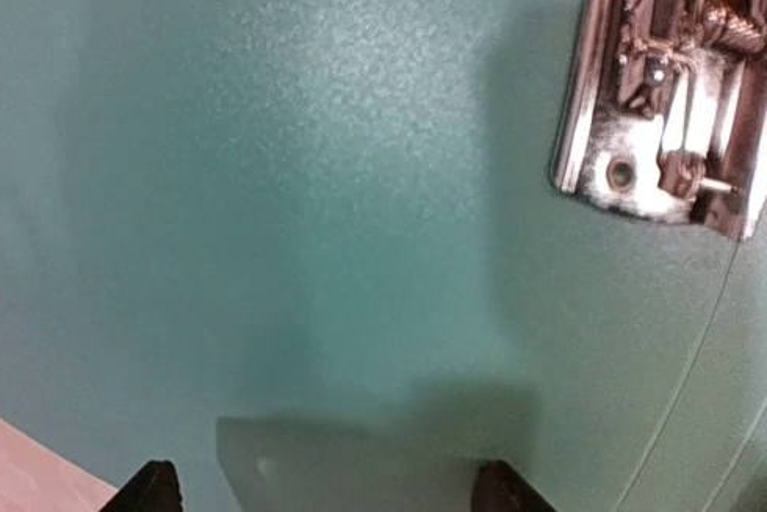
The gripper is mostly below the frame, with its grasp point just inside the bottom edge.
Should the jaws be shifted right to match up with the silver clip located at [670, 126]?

Yes.

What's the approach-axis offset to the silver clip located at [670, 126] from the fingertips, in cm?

0.8

